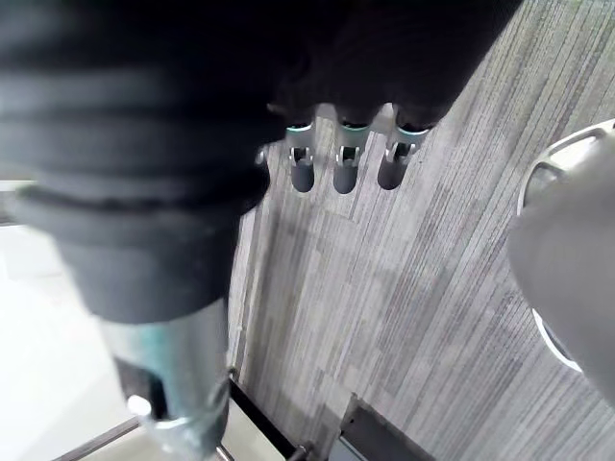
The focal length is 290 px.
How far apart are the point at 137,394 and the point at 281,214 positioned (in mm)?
851

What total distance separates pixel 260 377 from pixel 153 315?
1.16 meters

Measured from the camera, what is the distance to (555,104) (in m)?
0.47

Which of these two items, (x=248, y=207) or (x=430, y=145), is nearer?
(x=248, y=207)

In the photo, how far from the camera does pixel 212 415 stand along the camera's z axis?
0.273 ft

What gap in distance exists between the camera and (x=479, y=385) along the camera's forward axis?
2.038 feet

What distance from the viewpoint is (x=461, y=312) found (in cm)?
62.2

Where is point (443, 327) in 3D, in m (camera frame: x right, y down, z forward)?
(0.322, 0.197, 0.651)

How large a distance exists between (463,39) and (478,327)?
0.67m

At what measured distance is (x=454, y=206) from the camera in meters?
0.60

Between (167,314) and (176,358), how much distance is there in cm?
1.2

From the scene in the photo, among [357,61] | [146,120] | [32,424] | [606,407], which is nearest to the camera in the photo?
[146,120]

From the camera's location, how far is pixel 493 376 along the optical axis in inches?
23.54

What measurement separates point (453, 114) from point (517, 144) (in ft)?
0.42

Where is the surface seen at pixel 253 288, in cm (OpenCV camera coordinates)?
(-16.9, 17.8, 104.7)

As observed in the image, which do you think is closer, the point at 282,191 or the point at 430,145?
the point at 430,145

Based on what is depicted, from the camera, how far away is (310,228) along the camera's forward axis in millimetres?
845

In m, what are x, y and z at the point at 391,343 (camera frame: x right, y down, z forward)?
(0.233, 0.265, 0.739)

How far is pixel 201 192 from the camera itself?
0.06 metres

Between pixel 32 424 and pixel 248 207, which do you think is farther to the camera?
pixel 32 424

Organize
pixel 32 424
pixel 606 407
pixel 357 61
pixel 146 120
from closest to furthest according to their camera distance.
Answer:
pixel 146 120 < pixel 357 61 < pixel 606 407 < pixel 32 424

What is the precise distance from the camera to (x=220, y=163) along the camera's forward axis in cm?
5.5

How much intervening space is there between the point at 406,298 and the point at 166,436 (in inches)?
27.19
